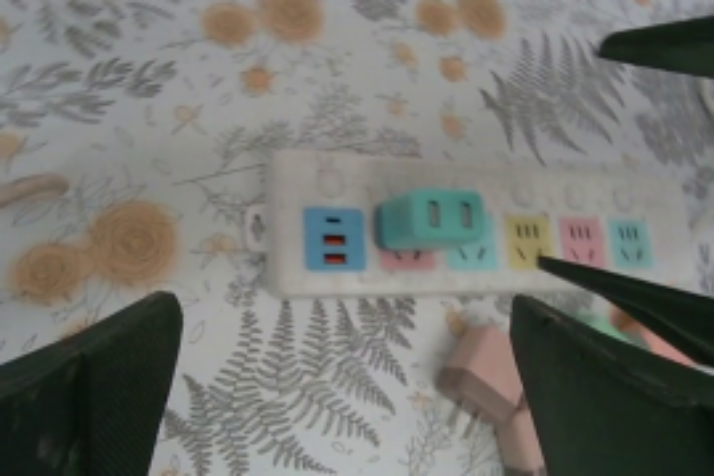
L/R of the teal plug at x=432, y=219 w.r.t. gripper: Right
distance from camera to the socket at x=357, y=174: 0.295 meters
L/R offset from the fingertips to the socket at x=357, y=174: 0.008 meters to the right
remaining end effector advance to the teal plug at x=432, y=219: 0.087 meters
